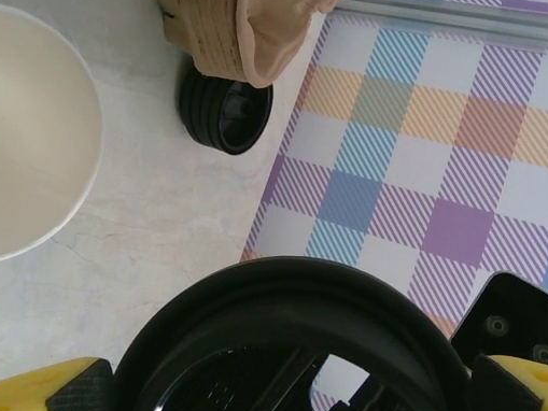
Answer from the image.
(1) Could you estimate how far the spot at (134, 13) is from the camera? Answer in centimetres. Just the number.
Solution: 32.6
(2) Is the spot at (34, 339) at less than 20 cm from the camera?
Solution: No
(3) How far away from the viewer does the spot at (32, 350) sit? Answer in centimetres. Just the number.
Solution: 32.7
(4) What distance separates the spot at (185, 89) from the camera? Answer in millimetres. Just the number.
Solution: 392
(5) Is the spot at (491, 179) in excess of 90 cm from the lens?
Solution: No
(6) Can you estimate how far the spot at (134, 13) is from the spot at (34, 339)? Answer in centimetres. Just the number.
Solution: 26.1
